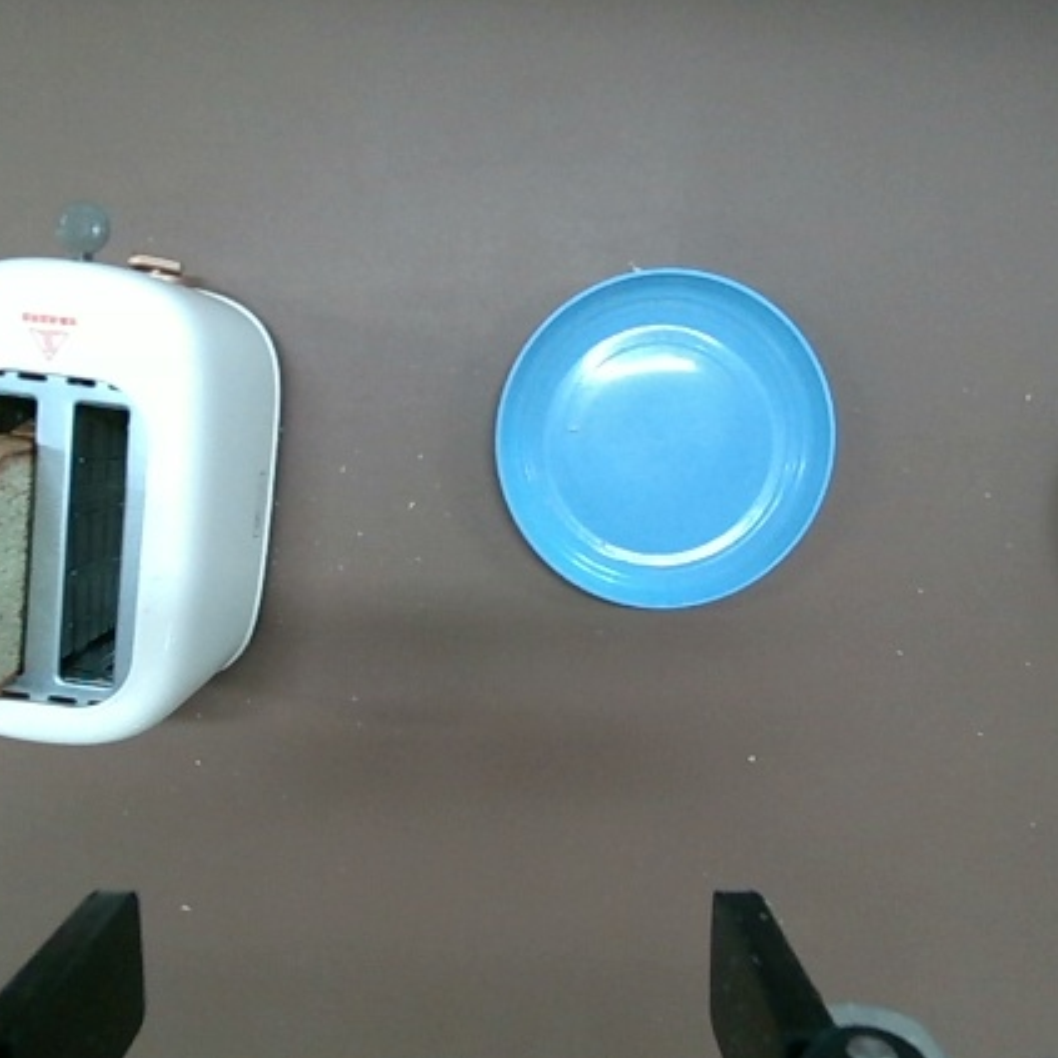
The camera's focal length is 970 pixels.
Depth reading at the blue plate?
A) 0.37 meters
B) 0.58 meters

B) 0.58 meters

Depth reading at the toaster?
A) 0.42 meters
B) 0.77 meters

A) 0.42 meters

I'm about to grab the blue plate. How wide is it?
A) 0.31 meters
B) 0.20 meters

B) 0.20 meters

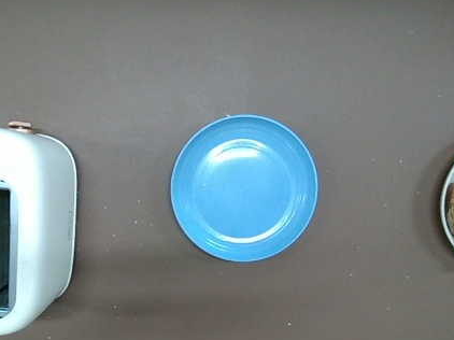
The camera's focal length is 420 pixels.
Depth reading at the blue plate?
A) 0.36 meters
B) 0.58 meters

B) 0.58 meters

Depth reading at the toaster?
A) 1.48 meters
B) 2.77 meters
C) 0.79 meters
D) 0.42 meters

D) 0.42 meters

